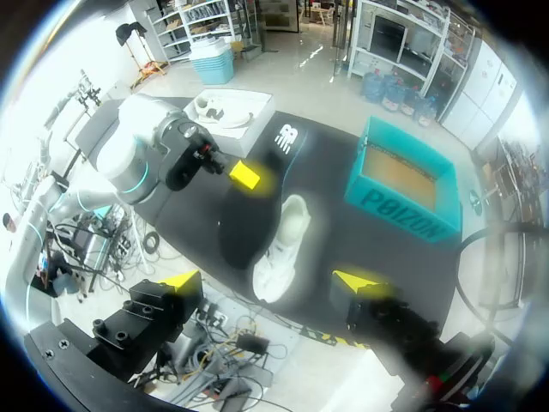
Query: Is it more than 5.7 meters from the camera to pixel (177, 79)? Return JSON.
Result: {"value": false}
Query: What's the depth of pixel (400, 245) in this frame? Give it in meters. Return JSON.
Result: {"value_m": 0.471}
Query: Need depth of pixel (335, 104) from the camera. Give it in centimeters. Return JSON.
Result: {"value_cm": 182.5}
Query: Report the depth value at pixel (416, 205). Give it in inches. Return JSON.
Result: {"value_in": 14.4}
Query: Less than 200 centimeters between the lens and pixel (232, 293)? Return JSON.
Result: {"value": true}
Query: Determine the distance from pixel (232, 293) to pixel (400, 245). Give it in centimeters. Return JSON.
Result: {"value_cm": 101.5}
